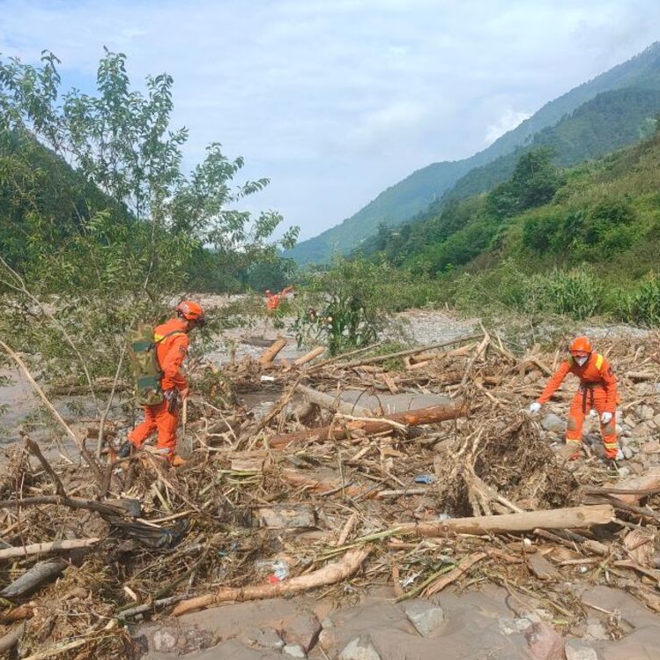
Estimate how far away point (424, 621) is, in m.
3.637
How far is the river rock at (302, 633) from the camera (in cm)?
361.5
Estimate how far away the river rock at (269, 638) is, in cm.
352.5
